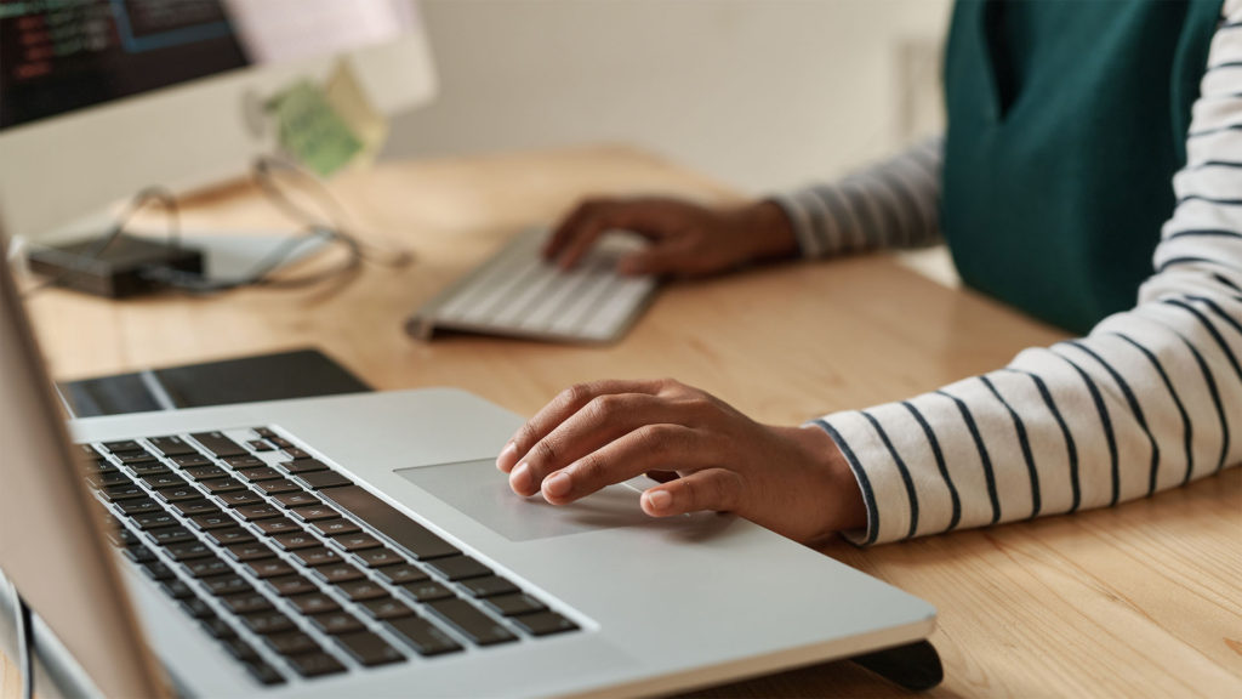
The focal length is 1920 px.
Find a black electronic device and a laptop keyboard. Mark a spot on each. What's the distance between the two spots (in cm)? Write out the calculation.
Black electronic device: at (113, 263), depth ≈ 129.0 cm
Laptop keyboard: at (298, 557), depth ≈ 79.0 cm
Difference in the image plane ≈ 25.3 cm
Depth difference = 129.0 - 79.0 = 50.0 cm
Total distance = √(difference in the image plane² + depth difference²) = √(25.3² + 50.0²) = 56.0 cm
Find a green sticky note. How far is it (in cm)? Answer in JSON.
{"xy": [313, 130], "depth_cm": 141.3}
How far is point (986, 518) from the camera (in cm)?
91.3
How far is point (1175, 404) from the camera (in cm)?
94.4
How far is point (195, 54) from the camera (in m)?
1.331
